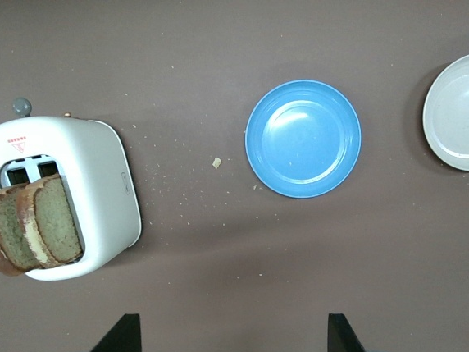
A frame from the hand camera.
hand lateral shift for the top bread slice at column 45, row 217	left by 9 inches
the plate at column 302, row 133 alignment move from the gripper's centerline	right by 4 inches; up by 6 inches
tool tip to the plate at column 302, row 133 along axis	16 inches
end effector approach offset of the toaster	10 inches
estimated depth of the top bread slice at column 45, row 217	15 inches
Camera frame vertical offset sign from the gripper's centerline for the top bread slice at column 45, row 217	up
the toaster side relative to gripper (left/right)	left
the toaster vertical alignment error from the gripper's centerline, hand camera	up by 4 inches
